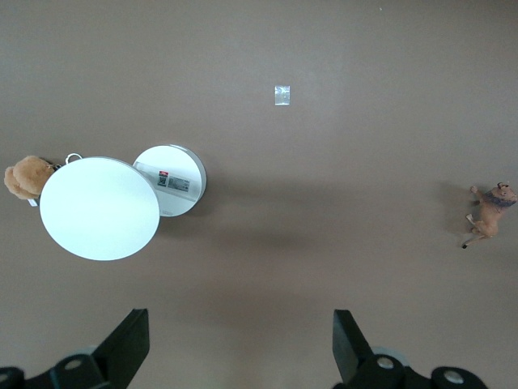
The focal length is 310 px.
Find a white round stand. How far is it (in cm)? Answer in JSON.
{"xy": [175, 170], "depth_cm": 51.0}
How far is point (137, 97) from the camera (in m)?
0.513
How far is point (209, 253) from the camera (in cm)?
57.4
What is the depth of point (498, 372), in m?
0.620
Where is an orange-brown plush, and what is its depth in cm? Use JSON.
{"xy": [26, 178], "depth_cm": 50.3}
